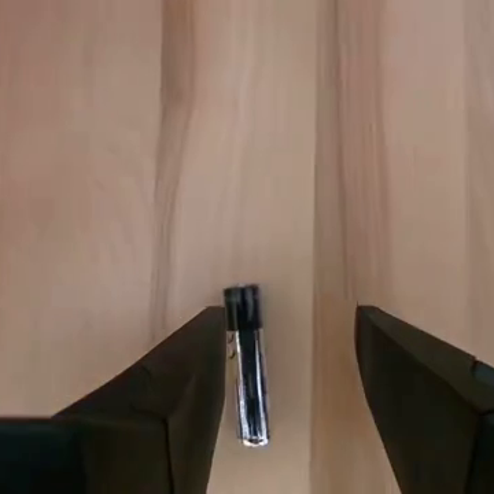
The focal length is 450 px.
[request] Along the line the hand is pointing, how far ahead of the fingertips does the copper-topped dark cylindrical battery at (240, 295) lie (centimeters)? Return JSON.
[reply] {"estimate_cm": 1.8}
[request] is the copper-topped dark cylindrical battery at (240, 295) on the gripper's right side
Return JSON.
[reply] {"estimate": false}
